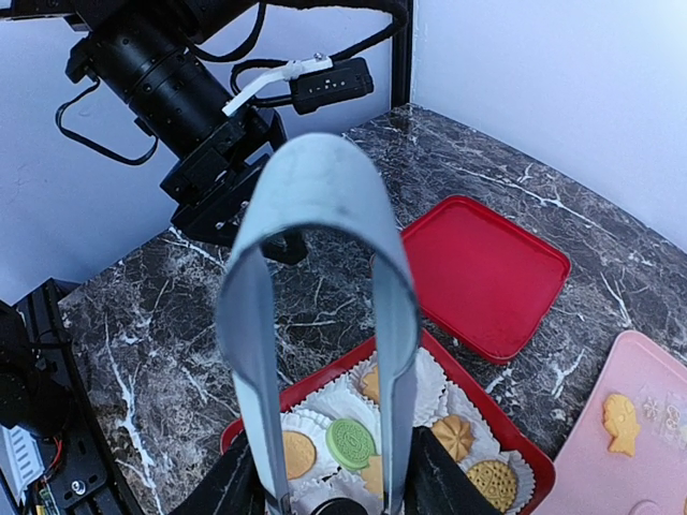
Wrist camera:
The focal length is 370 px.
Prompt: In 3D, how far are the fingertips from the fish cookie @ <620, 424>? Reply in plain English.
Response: Close to 31.7 cm.

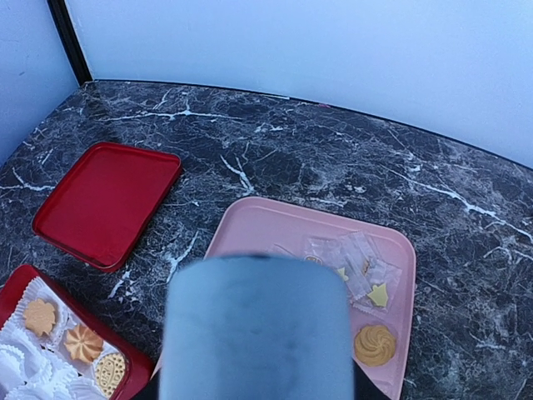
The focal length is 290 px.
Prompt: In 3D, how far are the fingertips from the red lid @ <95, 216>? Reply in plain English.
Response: Close to 32.5 cm.

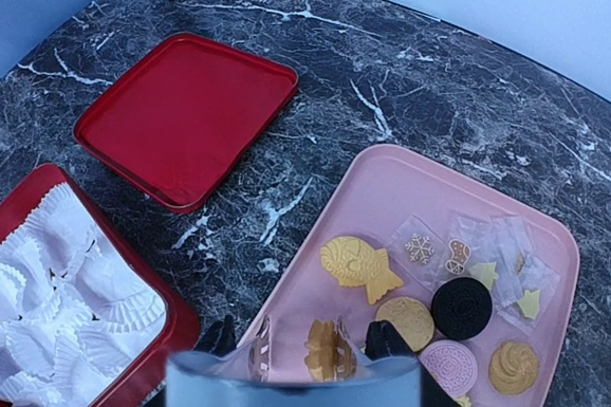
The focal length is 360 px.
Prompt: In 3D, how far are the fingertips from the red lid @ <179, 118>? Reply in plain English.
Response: Close to 28.9 cm.

